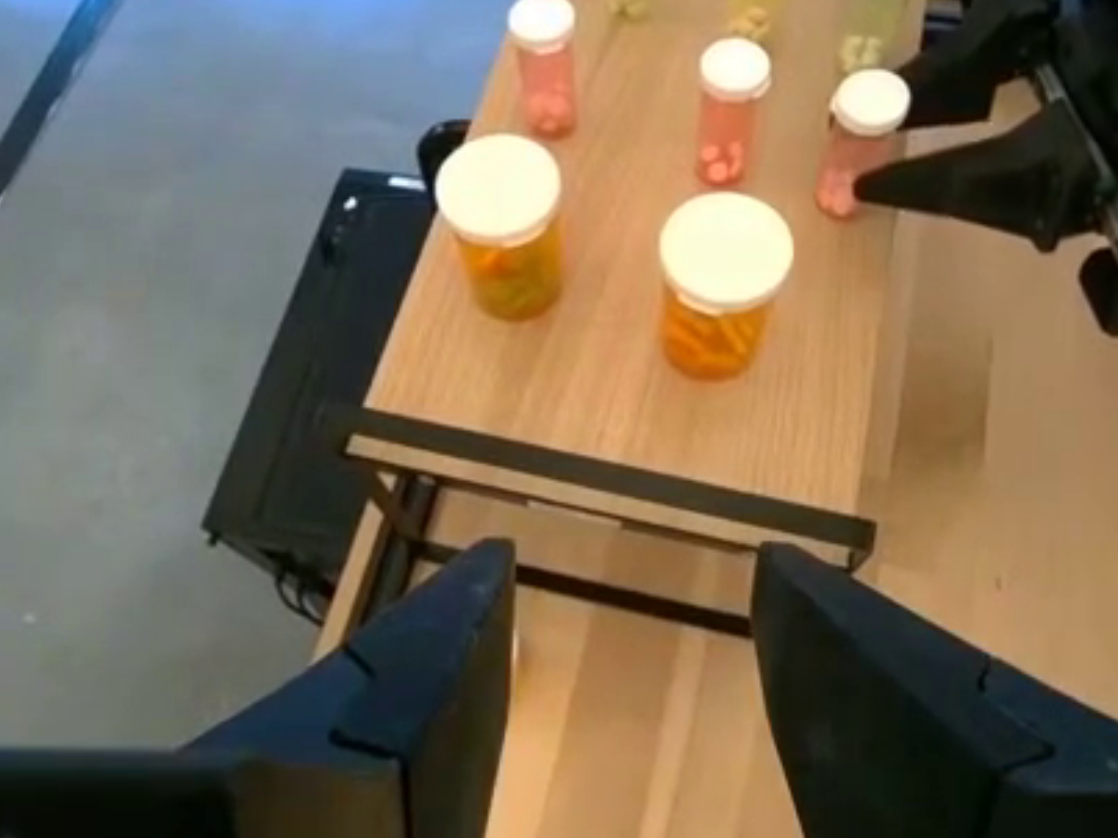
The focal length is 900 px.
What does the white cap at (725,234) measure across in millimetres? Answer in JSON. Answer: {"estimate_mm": 46}
